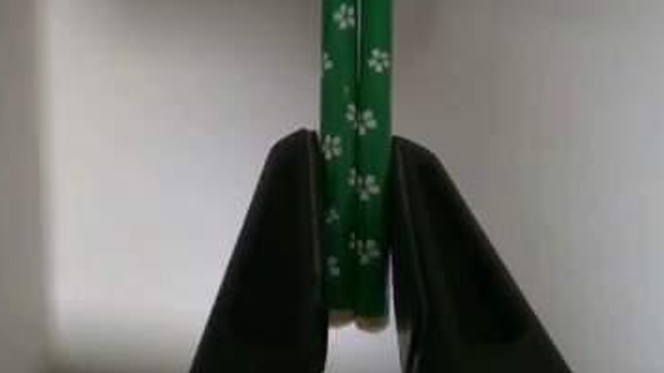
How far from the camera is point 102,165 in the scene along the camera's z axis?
18.2 centimetres

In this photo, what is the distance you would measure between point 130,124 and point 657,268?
16.7cm

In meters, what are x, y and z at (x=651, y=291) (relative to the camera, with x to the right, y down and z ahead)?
(0.100, 0.033, 0.197)

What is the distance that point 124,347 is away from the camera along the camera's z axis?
8.03 inches

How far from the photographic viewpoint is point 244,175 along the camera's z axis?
0.605ft

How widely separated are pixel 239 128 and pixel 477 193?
0.240 feet

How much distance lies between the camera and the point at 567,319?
0.656ft

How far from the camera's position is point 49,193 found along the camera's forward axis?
0.183 metres

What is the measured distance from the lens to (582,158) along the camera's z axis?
18.0 cm

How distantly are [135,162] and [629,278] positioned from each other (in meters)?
0.156

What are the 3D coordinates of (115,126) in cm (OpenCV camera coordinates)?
(-6.4, -1.8, 17.8)

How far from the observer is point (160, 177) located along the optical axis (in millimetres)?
184

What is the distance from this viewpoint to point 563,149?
0.588ft

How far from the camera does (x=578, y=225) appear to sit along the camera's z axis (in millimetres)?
188

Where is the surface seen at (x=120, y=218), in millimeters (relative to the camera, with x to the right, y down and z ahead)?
(-66, 10, 188)

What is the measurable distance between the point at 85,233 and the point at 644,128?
6.68 inches

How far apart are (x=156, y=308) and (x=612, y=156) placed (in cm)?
14.8

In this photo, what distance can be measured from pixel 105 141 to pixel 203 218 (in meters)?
0.037
